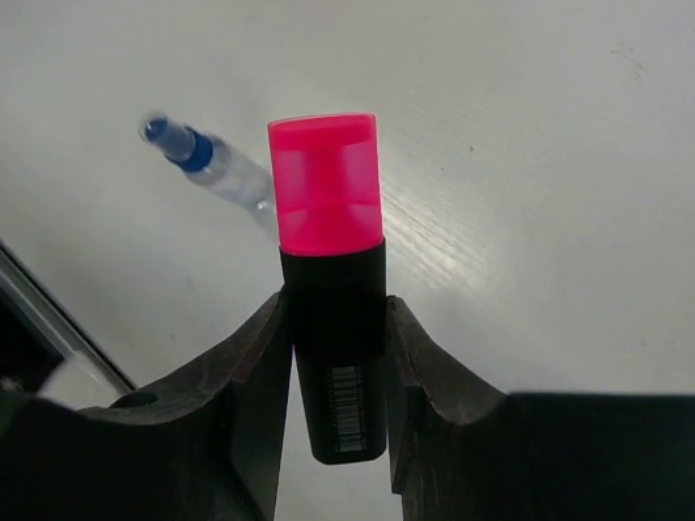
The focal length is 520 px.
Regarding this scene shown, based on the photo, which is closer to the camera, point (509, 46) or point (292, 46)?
point (509, 46)

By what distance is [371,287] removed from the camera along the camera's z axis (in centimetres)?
13.5

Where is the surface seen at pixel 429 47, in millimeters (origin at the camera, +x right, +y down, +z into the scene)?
(59, -151, 358)

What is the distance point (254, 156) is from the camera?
383 mm

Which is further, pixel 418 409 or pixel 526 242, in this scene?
pixel 526 242

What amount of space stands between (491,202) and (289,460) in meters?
0.216

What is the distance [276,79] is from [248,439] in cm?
34.8

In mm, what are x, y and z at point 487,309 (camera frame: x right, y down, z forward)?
(89, 31, 324)

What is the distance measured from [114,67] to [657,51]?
0.413 meters

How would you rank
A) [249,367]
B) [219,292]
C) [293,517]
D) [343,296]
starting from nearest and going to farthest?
[249,367] < [343,296] < [293,517] < [219,292]

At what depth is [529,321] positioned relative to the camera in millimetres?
316

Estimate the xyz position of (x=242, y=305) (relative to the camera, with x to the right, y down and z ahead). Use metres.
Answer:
(-0.075, 0.032, 0.370)

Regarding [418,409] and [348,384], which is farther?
[348,384]

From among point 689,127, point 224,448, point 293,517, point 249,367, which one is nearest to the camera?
point 224,448

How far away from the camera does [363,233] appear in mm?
130

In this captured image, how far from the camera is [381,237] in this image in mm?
136

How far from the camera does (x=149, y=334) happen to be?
387 millimetres

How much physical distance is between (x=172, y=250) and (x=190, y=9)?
0.202 metres

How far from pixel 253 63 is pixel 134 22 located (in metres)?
0.126

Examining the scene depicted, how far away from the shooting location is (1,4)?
0.478m

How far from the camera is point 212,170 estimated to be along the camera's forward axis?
0.292m

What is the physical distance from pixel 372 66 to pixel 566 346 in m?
0.232

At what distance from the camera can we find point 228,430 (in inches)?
2.85
